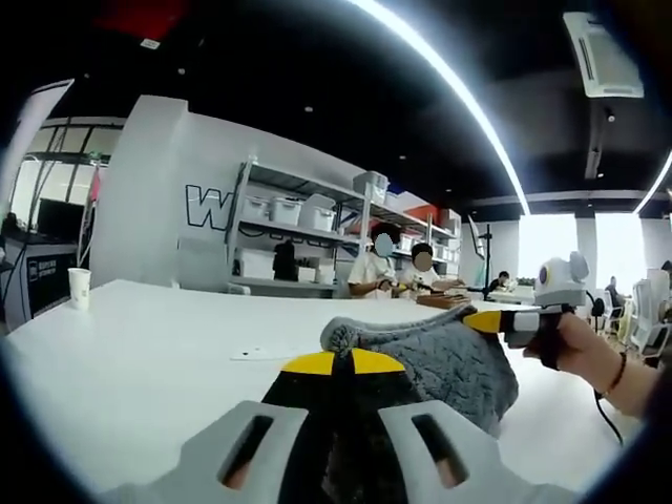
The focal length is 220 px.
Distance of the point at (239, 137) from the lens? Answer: about 2350mm
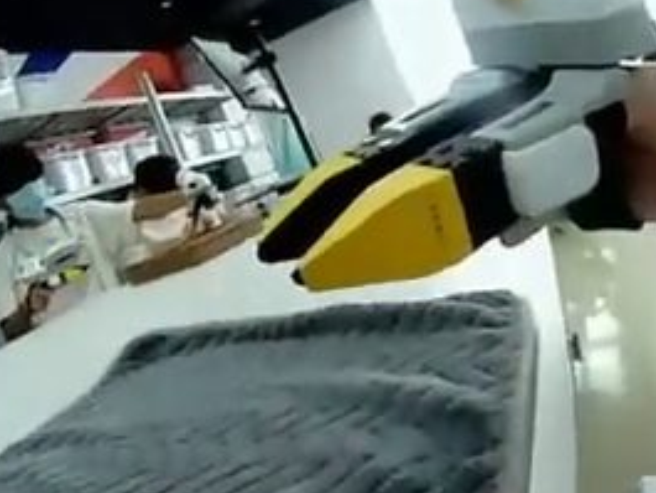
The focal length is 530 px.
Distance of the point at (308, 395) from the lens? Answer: about 251mm
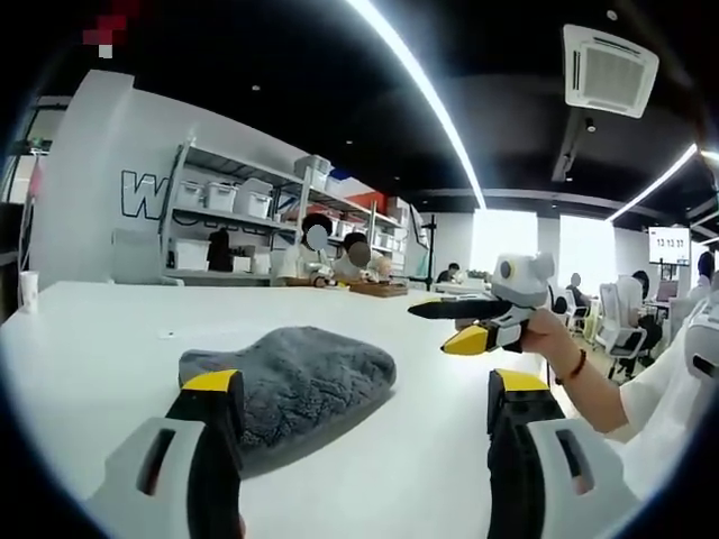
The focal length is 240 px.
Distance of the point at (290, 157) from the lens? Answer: about 3136mm
